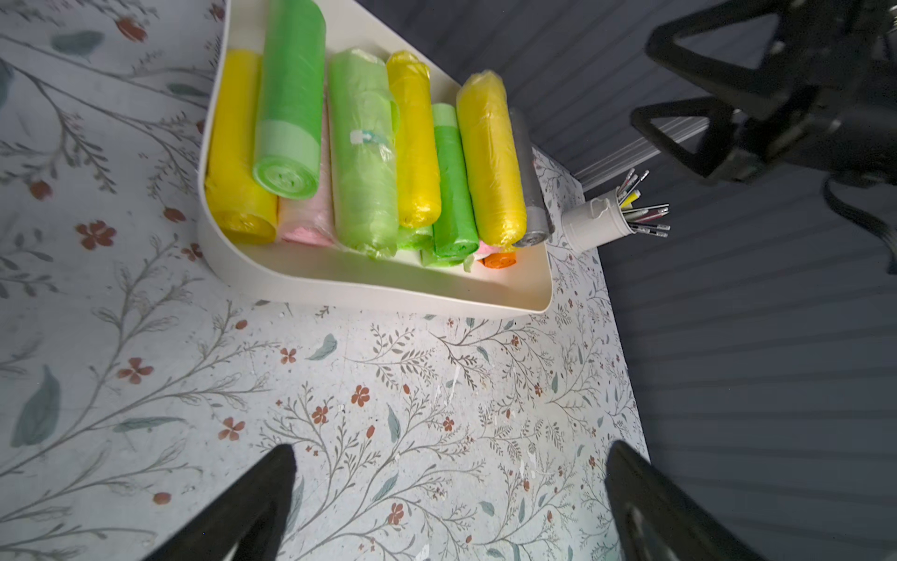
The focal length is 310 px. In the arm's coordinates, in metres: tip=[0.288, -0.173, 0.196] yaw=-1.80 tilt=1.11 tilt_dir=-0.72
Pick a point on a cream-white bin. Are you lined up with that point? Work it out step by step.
Cream-white bin: at (372, 287)
Where the gripper would land if it went straight down: (266, 448)
Error right in the picture ~ 0.024 m
Error up in the picture ~ 0.093 m
Picture right, in the arm's axes = (cos(yaw), sin(yaw)) = (cos(-1.80), sin(-1.80)) = (-0.227, -0.974)
Picture up, in the arm's axes = (-sin(yaw), cos(yaw)) = (0.974, -0.227)
Move = error right * picture right + error up * picture up = 0.024 * (-0.227, -0.974) + 0.093 * (0.974, -0.227) = (0.085, -0.044) m
Target = tip + move = (0.288, -0.173) + (0.085, -0.044) = (0.373, -0.217) m
Distance to move = sqrt(0.085**2 + (-0.044)**2) = 0.096 m
Lined up (within 0.02 m)? 0.096 >= 0.02, so no
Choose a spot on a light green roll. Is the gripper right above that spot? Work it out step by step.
Light green roll: at (456, 238)
Where the gripper would land if it went straight down: (266, 448)
Error right in the picture ~ 0.104 m
Error up in the picture ~ 0.164 m
Picture right, in the arm's axes = (cos(yaw), sin(yaw)) = (cos(-1.80), sin(-1.80)) = (-0.227, -0.974)
Picture up, in the arm's axes = (-sin(yaw), cos(yaw)) = (0.974, -0.227)
Move = error right * picture right + error up * picture up = 0.104 * (-0.227, -0.974) + 0.164 * (0.974, -0.227) = (0.136, -0.139) m
Target = tip + move = (0.288, -0.173) + (0.136, -0.139) = (0.424, -0.312) m
Distance to move = sqrt(0.136**2 + (-0.139)**2) = 0.194 m
Lined up (within 0.02 m)? 0.194 >= 0.02, so no
